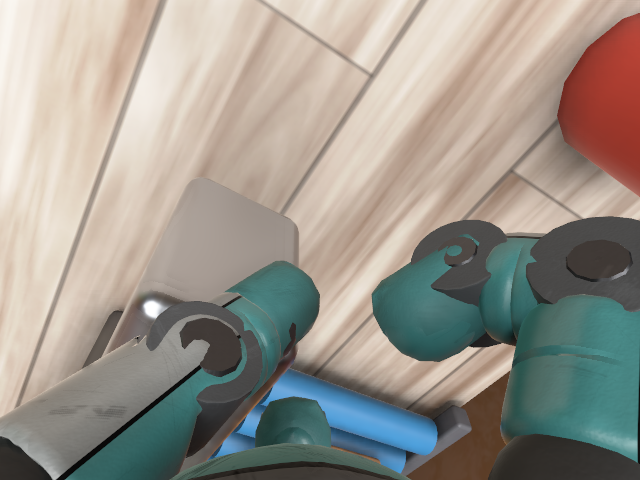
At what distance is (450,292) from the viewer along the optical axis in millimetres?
83

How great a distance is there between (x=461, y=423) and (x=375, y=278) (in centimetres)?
22.9

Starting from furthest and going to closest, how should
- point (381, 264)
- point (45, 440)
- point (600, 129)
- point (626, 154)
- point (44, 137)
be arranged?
point (381, 264) → point (44, 137) → point (600, 129) → point (626, 154) → point (45, 440)

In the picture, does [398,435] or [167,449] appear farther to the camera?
[398,435]

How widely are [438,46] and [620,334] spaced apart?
0.267m

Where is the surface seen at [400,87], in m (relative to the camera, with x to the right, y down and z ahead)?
(0.058, -0.109, 0.295)

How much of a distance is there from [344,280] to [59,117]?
0.267 m

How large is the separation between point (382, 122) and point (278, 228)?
15.7cm

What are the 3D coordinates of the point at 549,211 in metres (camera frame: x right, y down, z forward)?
(0.201, -0.025, 0.362)

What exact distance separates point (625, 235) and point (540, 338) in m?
0.025

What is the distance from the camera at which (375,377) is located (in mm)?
488

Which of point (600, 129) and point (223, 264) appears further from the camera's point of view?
point (600, 129)

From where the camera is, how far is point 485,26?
0.900ft

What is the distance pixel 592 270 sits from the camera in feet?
0.227

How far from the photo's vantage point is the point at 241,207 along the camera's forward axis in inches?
7.47

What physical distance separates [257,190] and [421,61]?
156 millimetres

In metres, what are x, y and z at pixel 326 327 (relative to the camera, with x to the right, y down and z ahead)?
(0.007, 0.092, 0.435)

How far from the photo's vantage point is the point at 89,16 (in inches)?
10.33

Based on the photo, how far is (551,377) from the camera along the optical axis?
60 mm

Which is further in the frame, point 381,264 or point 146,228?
point 381,264

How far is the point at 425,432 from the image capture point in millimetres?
487

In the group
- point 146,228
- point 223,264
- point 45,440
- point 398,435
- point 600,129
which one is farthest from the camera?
point 398,435

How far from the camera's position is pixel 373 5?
10.43 inches
